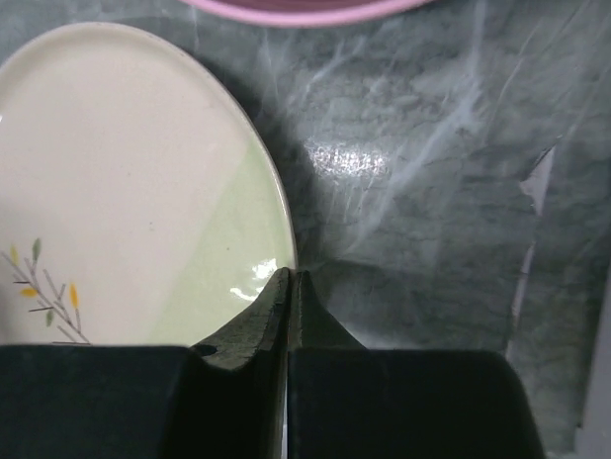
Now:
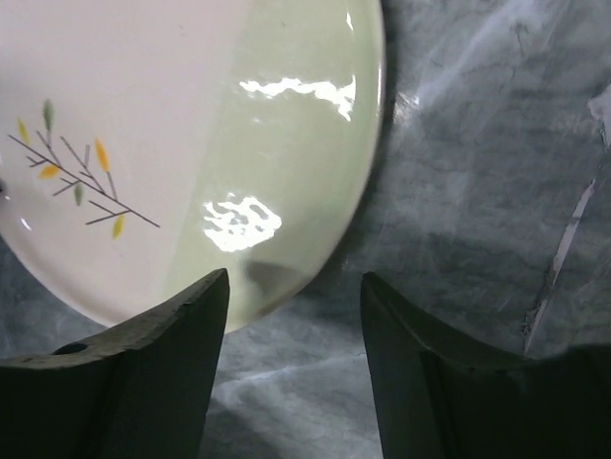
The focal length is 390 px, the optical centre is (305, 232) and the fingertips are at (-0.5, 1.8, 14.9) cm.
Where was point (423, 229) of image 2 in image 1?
[406, 288]
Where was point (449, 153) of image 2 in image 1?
[420, 226]
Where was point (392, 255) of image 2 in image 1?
[381, 311]
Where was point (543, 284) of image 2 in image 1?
[507, 327]
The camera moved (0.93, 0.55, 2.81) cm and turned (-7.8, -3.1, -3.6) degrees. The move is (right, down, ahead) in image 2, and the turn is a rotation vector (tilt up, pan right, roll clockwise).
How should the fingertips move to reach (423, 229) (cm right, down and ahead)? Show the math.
Same point in image 1: (406, 288)
Lens distortion: small
Corrected for the turn = (406, 288) rotated by (7.8, 3.1, 3.6) degrees = (425, 242)
Shift in y = 242 - 229 = 13 px
Pixels from centre = 242 - 232 = 10 px
Depth = (focal length × move down - pixels from centre × move ahead) / shift = (390 × 0.55 - 10 × 2.81) / 13 = (214.5 - 28.1) / 13 = 186.4 / 13 = 14.3 cm
Right of the camera = (x - centre x) × depth / focal length = (423 - 305) × 14.3 / 390 = 4.3 cm
Down from the camera = (y - centre y) × depth / focal length = (229 - 232) × 14.3 / 390 = -0.1 cm
Offset = (right, down, depth) - fingertips = (4.3, -0.1, 14.3) - (-0.5, 1.8, 14.9) = (4.8, -1.9, -0.6) cm
Would closing now pinch that exact spot? maybe
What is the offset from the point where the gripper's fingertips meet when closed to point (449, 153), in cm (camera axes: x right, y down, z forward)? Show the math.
Same point in image 1: (420, 226)
Lens distortion: small
Corrected for the turn = (420, 226) rotated by (7.8, 3.1, 3.6) degrees = (447, 180)
Shift in y = 180 - 153 = 27 px
Pixels from centre = 180 - 232 = -52 px
Depth = (focal length × move down - pixels from centre × move ahead) / shift = (390 × 0.55 - (-52) × 2.81) / 27 = (214.5 - (-146.12)) / 27 = 360.62 / 27 = 13.4 cm
Right of the camera = (x - centre x) × depth / focal length = (449 - 305) × 13.4 / 390 = 4.9 cm
Down from the camera = (y - centre y) × depth / focal length = (153 - 232) × 13.4 / 390 = -2.7 cm
Offset = (right, down, depth) - fingertips = (4.9, -2.7, 13.4) - (-0.5, 1.8, 14.9) = (5.4, -4.5, -1.5) cm
Would closing now pinch that exact spot? no
